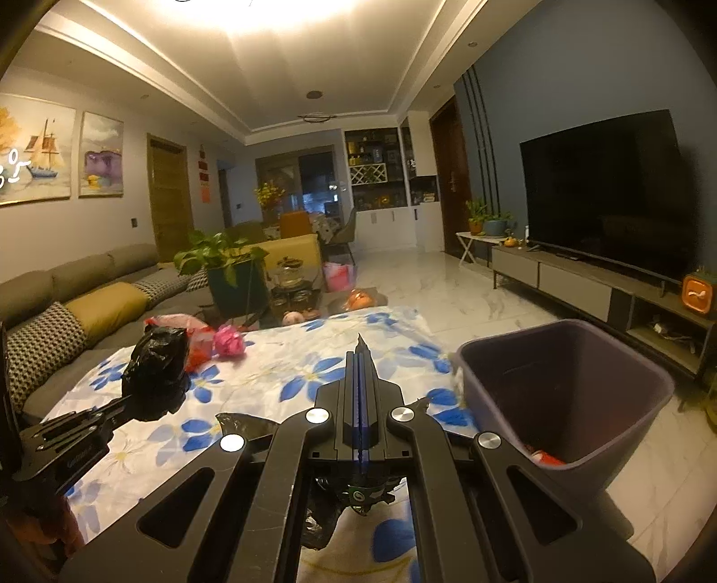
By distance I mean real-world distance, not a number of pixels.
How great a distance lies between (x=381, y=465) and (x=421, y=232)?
4.828 meters

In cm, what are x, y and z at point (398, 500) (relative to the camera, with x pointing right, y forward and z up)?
(3.2, 17.4, -16.4)

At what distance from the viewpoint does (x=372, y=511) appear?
0.548 feet

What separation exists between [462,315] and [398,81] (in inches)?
131.52

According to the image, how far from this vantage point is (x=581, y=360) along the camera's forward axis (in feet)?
1.010

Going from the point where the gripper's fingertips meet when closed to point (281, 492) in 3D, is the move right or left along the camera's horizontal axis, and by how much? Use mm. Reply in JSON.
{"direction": "left", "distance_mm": 19}

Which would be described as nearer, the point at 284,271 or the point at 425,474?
the point at 425,474

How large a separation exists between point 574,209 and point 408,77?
9.435ft

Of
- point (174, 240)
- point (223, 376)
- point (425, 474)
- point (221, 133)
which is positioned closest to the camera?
point (425, 474)

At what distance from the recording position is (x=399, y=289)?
2705 millimetres

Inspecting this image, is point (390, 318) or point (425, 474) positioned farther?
point (390, 318)

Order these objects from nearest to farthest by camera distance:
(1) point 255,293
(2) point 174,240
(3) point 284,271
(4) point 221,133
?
(1) point 255,293 < (3) point 284,271 < (2) point 174,240 < (4) point 221,133

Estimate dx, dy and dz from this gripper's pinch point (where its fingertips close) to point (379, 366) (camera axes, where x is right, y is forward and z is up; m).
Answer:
(0.026, 0.226, -0.058)

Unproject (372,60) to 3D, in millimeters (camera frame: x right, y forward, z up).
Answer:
(164, 2397, 2745)

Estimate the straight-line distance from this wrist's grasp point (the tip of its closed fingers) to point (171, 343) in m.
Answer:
0.153

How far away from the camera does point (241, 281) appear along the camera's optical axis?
0.706 metres

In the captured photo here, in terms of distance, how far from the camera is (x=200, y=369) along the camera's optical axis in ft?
1.384

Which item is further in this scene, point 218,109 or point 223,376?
point 218,109

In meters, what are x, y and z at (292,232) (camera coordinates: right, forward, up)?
(-0.781, 3.158, 0.726)

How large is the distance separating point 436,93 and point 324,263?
9.788 feet

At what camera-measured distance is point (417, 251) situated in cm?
467.0

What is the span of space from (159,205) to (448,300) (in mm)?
3197

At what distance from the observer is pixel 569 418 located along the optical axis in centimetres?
31.5

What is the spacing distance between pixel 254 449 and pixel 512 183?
2.868 m

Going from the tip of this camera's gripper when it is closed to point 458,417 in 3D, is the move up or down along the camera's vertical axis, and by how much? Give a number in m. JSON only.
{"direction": "down", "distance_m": 0.099}

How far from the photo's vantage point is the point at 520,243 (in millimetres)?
2080

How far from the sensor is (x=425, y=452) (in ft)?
0.206
